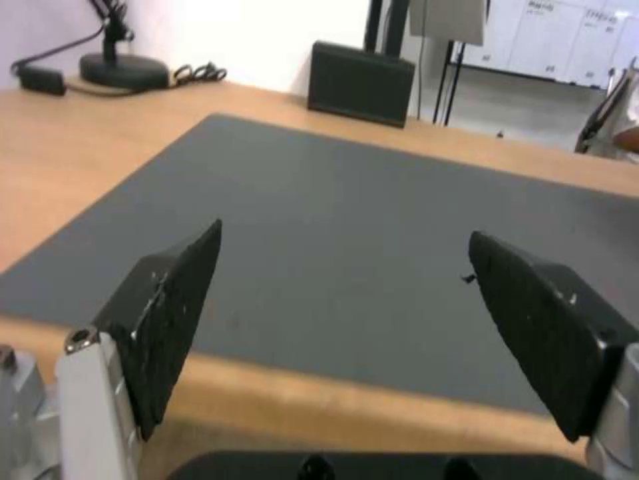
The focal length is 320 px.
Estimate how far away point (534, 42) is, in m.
2.481
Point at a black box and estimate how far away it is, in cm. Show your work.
Pixel: (358, 84)
Edge pixels: (310, 74), (409, 94)
Size in pixels = √((409 − 310)² + (94 − 74)²) = 101 px
Physical size ≈ 19.8 cm
Distance from the camera = focal length × physical size / size in pixels = 320 × 19.8 / 101 = 62.7 cm
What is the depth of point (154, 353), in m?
0.084
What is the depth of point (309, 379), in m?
0.179
